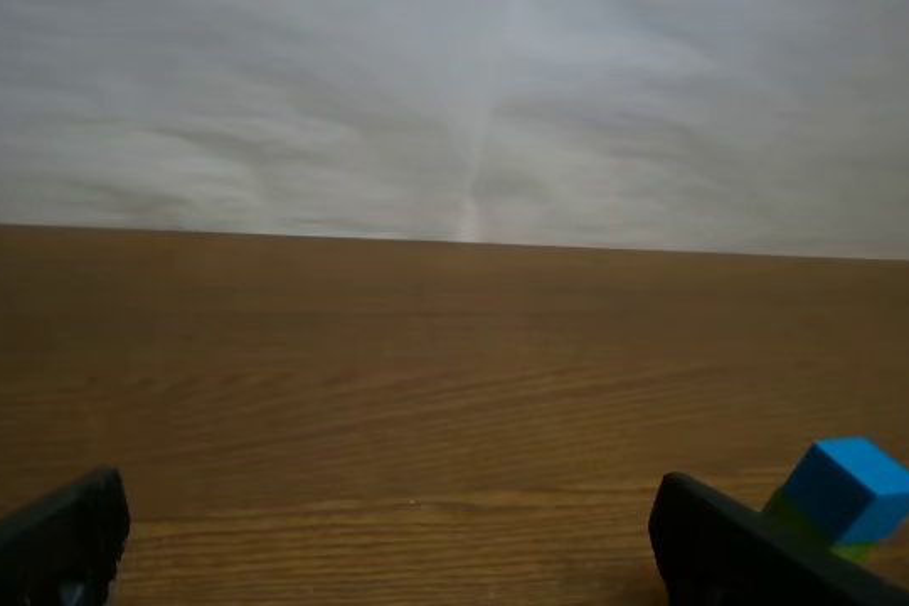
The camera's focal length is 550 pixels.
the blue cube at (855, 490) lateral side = Right.
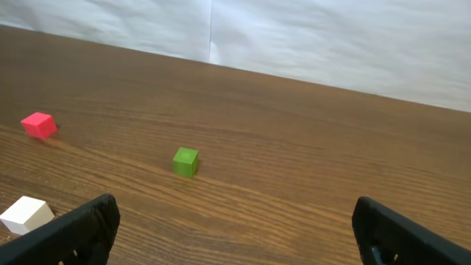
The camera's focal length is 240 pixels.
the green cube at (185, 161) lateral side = Left.
